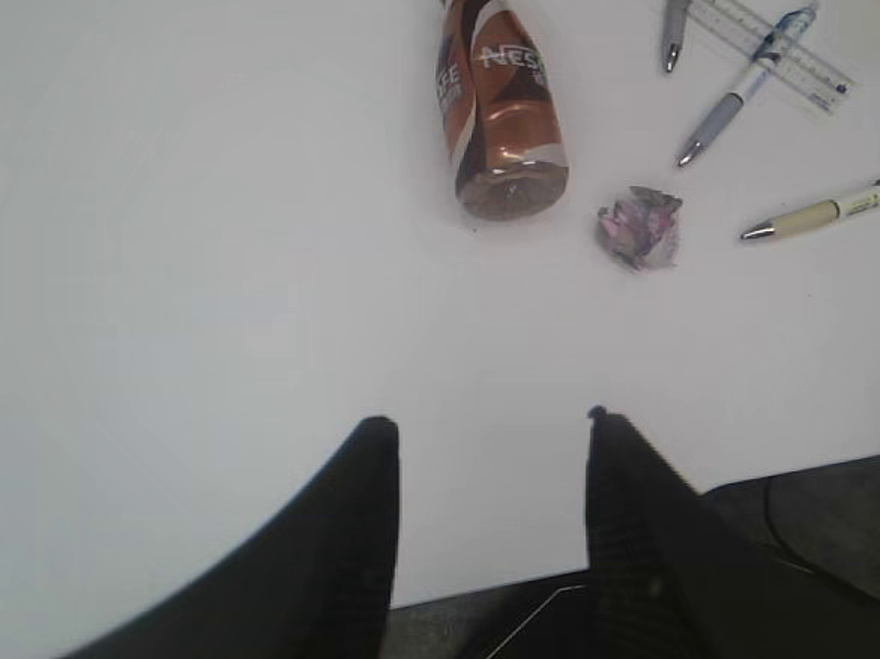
Compute the distance along the gripper's forward axis from the finger tips to the bottle near (502, 129).
1: 245 mm
2: 1071 mm
3: 655 mm
4: 400 mm
1
What is the lateral distance, with direction, from the gripper tips to the bottle near (502, 129) (millimeters)? A rough figure will do.
Right by 6 mm
For the gripper to line up with the bottle near (502, 129), what vertical move in the tool frame is needed (millimeters)? A rough figure will do.
Up by 12 mm
